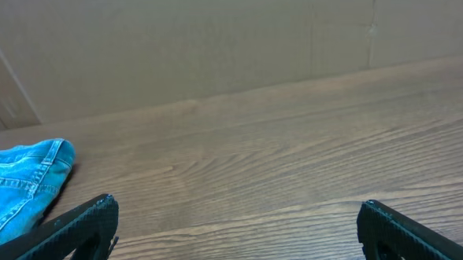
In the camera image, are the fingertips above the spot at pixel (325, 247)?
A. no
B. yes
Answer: B. yes
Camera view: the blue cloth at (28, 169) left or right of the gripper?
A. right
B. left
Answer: B. left
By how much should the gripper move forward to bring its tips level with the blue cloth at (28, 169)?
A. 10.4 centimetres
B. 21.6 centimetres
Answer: B. 21.6 centimetres
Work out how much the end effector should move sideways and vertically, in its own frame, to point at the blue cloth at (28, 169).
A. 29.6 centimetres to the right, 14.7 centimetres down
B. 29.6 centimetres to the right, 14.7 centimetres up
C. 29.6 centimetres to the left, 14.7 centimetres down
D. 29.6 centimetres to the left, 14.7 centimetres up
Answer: C. 29.6 centimetres to the left, 14.7 centimetres down
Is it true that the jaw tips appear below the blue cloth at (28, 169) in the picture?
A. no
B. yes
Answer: B. yes
